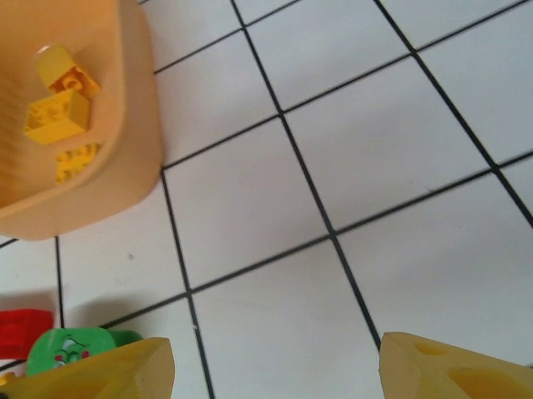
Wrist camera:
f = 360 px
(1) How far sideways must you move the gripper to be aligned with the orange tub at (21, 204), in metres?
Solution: Left by 0.149 metres.
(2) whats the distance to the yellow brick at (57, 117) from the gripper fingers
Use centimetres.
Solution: About 29.3 centimetres.
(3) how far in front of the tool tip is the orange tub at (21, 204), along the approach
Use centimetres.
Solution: About 12.7 centimetres.
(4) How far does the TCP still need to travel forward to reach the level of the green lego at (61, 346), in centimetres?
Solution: About 8.7 centimetres.
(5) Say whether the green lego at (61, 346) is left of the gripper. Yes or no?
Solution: Yes.
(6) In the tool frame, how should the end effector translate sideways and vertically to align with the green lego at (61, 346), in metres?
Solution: Left by 0.124 metres, down by 0.087 metres.
